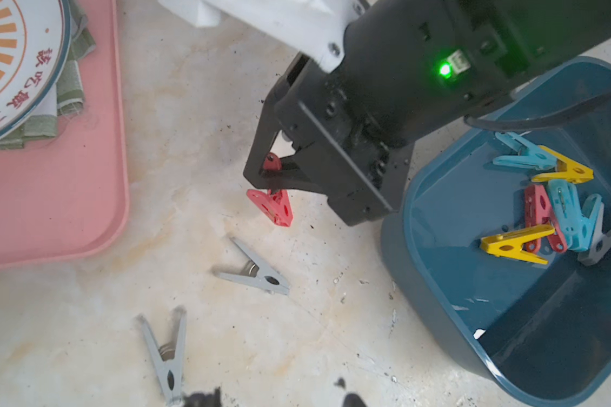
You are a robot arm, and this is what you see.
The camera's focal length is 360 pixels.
Distance from the end of the fingers to the grey clothespin seen at x=166, y=355, please. Answer: The fingertips are 6.9 in from the grey clothespin seen at x=166, y=355.
i need the depth for the teal-blue clothespin seen at x=530, y=157 Answer: Estimated at 12.4 in.
how far sideways is the teal-blue clothespin seen at x=530, y=157 from the tool tip Answer: 9.1 in to the right or so.
